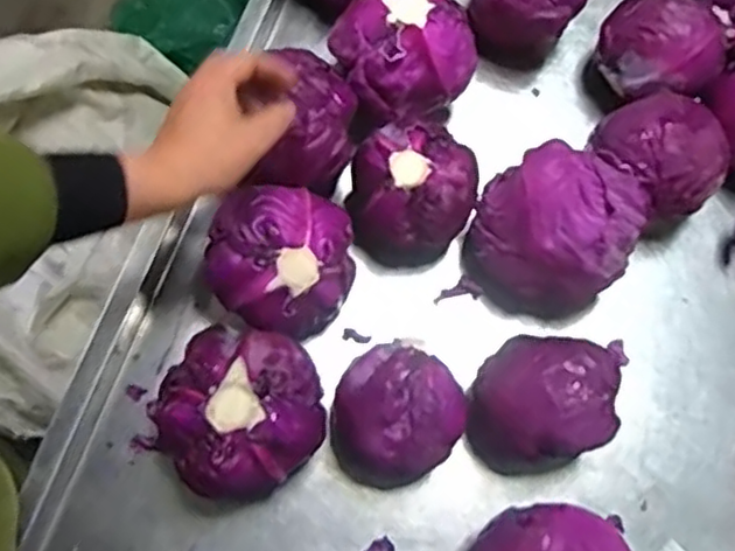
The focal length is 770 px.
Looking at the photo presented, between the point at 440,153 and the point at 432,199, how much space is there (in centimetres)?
3.9

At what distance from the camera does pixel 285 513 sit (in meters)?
0.63

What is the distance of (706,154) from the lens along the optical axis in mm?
648

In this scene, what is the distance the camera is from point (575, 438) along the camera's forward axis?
58.1 centimetres

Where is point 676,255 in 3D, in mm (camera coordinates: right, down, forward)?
(292, -20, 728)

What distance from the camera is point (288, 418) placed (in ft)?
1.85

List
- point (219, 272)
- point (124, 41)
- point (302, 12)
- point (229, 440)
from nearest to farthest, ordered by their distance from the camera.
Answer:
point (229, 440)
point (219, 272)
point (302, 12)
point (124, 41)

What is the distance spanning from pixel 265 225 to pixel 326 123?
0.342 ft

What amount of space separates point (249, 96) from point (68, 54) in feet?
2.67

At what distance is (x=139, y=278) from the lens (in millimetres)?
645

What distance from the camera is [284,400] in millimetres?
561

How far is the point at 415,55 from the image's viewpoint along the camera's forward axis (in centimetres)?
65.8

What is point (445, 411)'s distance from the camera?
0.58 metres

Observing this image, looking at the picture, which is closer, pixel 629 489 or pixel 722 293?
pixel 629 489

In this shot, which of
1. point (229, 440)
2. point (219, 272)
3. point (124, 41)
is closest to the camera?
point (229, 440)

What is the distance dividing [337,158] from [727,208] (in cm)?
38.8

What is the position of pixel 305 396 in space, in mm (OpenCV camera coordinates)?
(-47, 90, 584)

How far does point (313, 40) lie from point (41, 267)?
731 mm

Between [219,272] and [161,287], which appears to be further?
[161,287]

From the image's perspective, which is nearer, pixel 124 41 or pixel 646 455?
pixel 646 455

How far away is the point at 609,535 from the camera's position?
0.57 m

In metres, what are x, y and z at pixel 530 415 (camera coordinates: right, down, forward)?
(0.120, 0.102, 0.572)

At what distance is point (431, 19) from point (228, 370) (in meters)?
0.34
